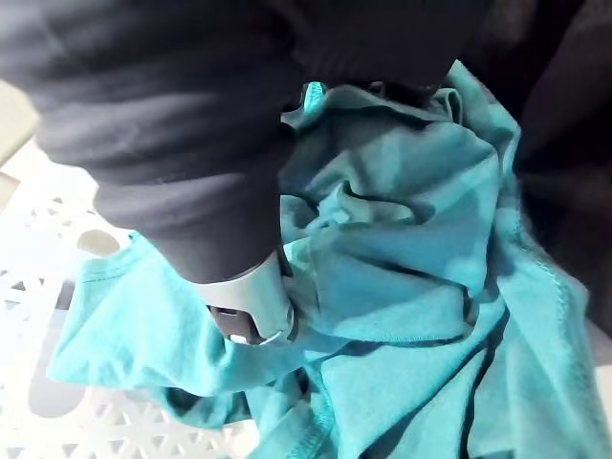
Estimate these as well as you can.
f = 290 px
[INFO] estimated depth of the spot at pixel (574, 365): 97 millimeters
[INFO] the spot at pixel (442, 402) or the spot at pixel (83, 263) farther away: the spot at pixel (83, 263)
[INFO] the teal garment at (411, 269) depth: 107 millimeters
[INFO] the spot at pixel (396, 334) depth value: 105 millimeters
